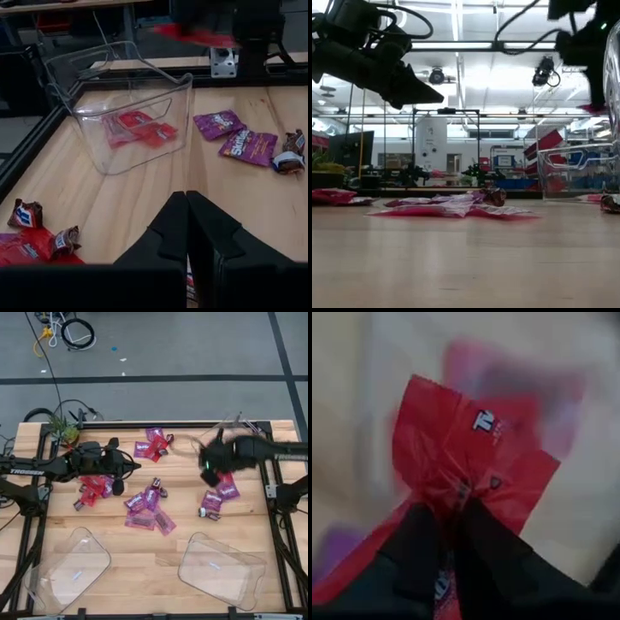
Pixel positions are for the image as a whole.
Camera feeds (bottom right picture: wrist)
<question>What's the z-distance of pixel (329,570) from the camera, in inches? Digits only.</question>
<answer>10.1</answer>
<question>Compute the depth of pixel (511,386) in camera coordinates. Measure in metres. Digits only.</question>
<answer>0.310</answer>
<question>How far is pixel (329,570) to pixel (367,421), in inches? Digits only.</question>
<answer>4.0</answer>
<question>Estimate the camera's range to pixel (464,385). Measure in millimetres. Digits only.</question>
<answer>294</answer>
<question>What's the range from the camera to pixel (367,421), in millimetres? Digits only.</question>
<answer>266</answer>
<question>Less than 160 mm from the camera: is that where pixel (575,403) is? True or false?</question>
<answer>False.</answer>
